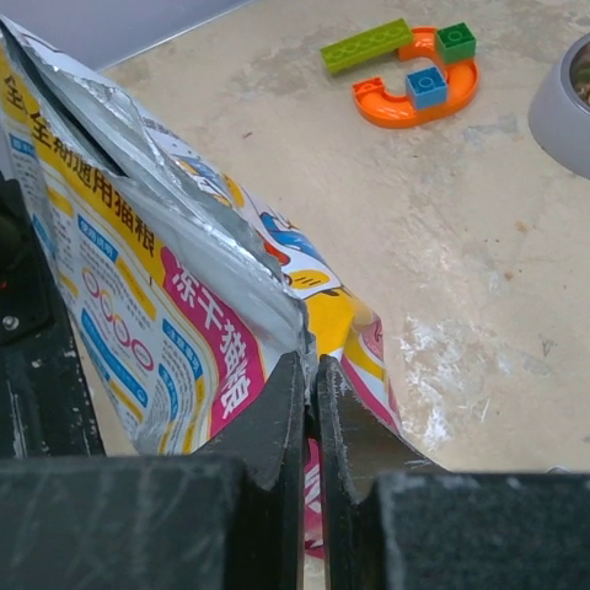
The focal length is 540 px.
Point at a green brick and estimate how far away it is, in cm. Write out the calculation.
Location: (382, 39)
Opposite edges: (325, 61), (410, 29)
Size in the image = sqrt((410 - 325)^2 + (61 - 29)^2) = 91 px
Physical size: about 9.5 cm
Depth = focal length * physical size / size in the image = 540 * 9.5 / 91 = 56.4 cm
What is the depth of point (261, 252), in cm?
15.3
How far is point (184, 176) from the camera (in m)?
0.158
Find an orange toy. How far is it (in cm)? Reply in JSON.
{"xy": [386, 110], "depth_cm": 52.9}
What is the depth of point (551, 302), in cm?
42.3
